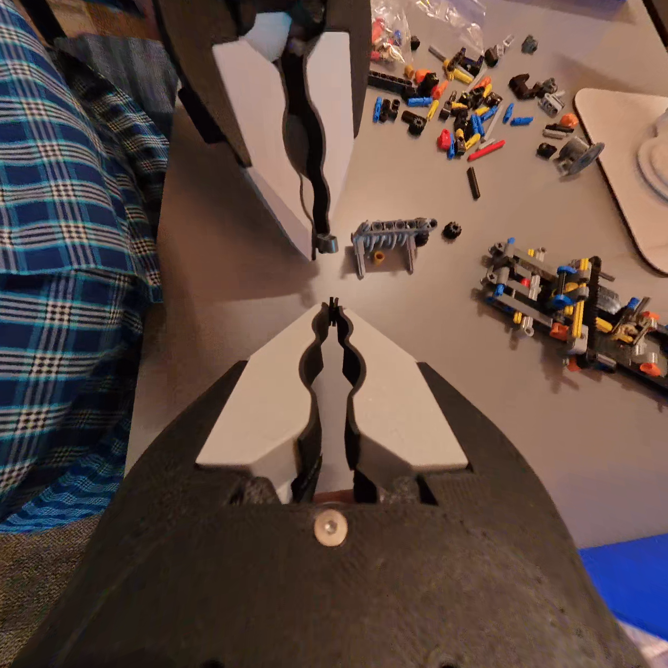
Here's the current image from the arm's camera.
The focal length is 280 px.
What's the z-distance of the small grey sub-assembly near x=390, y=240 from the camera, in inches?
7.9 in.
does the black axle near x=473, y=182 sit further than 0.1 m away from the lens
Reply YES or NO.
YES.
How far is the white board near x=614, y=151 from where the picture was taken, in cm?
29.0 cm.
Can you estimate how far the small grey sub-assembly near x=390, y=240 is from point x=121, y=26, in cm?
82.8 cm.
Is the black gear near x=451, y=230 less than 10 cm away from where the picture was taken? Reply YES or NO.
NO.
